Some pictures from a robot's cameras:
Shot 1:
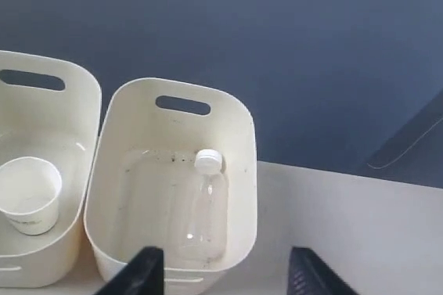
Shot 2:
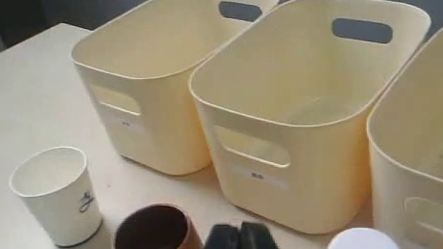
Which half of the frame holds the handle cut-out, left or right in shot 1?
Left.
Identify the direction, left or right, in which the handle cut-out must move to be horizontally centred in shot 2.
Left.
